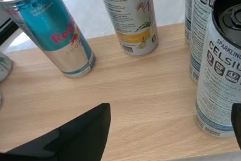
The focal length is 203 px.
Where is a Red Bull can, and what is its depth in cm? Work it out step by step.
Location: (43, 20)
Edge pixels: (30, 37), (65, 4)
Size in pixels = √((65 - 30)² + (37 - 4)²) = 48 px
True size ≈ 5.1 cm
Depth = focal length × true size / size in pixels = 203 × 5.1 / 48 = 21.6 cm
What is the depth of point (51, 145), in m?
0.06
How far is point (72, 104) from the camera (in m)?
0.27
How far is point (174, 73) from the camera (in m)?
0.27
